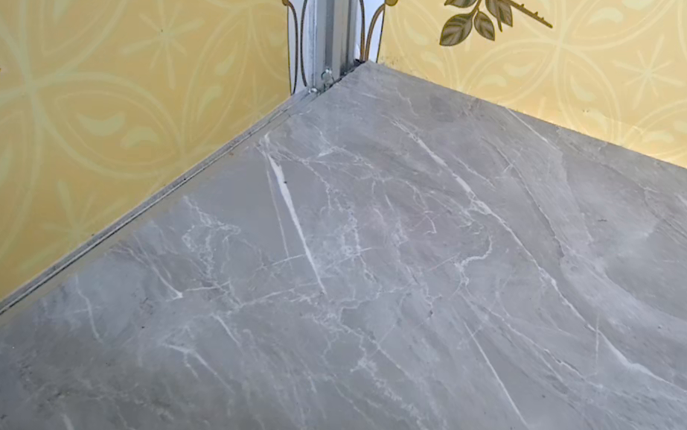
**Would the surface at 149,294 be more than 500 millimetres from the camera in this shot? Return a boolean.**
false

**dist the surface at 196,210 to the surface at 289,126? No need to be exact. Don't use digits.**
one hundred sixteen millimetres

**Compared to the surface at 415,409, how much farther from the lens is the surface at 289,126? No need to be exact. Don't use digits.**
one hundred ninety millimetres

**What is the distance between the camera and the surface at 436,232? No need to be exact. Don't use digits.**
three hundred thirty-four millimetres

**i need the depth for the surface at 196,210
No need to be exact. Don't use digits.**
three hundred forty millimetres

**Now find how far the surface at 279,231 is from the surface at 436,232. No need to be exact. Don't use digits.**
ninety-eight millimetres

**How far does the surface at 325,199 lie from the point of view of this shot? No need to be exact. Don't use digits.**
three hundred fifty-four millimetres

